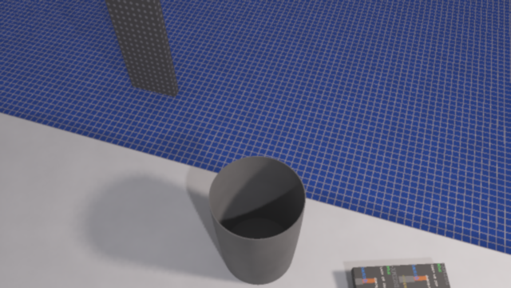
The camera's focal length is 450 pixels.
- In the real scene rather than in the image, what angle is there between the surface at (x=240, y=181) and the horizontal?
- 88 degrees
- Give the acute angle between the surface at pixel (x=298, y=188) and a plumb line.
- 1 degree
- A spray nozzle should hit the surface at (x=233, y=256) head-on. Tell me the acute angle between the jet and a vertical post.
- 88 degrees
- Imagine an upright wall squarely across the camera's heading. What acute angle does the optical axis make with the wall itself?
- 38 degrees
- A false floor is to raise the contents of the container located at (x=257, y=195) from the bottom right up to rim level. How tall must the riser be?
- 16.4 cm
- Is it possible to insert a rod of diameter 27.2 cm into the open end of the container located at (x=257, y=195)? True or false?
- False
